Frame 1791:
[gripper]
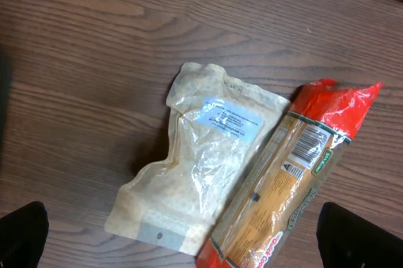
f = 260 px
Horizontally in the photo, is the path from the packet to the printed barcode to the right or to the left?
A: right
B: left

A

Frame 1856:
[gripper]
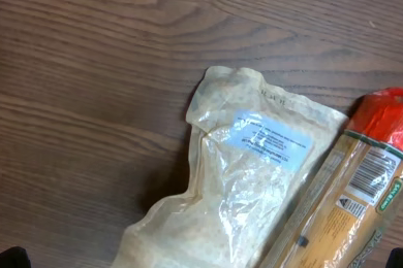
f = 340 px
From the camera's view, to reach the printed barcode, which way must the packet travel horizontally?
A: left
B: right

B

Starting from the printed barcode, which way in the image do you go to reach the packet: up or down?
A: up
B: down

A

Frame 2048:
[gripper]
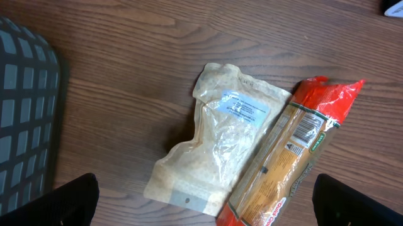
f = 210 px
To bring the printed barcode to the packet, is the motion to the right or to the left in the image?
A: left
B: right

A

